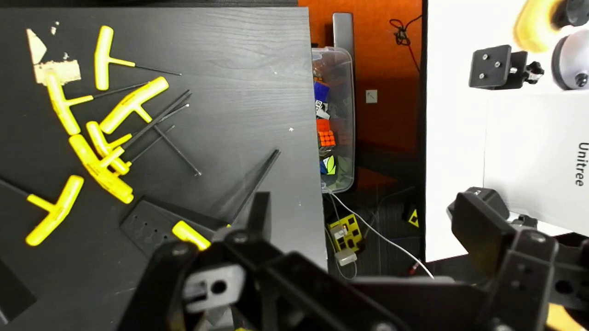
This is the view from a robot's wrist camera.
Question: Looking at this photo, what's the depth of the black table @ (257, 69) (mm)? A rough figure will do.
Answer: 504 millimeters

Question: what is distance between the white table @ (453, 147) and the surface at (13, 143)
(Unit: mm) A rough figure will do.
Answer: 787 millimeters

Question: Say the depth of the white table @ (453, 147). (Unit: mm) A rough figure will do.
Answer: 762 millimeters

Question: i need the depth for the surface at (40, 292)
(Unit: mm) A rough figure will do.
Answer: 466 millimeters

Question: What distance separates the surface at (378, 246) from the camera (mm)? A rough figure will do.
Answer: 1546 millimeters

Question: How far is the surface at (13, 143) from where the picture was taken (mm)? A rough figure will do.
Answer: 432 millimeters

